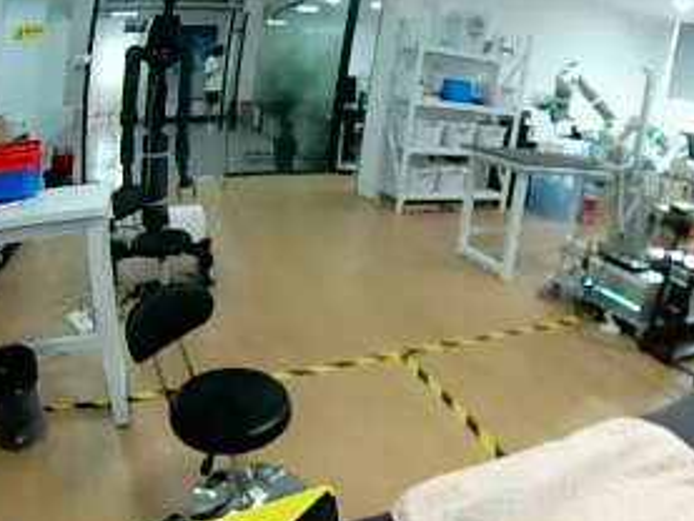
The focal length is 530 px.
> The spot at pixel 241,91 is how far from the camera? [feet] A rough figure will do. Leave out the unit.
14
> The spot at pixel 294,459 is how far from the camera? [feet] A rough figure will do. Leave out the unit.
5
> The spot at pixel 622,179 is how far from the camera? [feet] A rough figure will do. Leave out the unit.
8
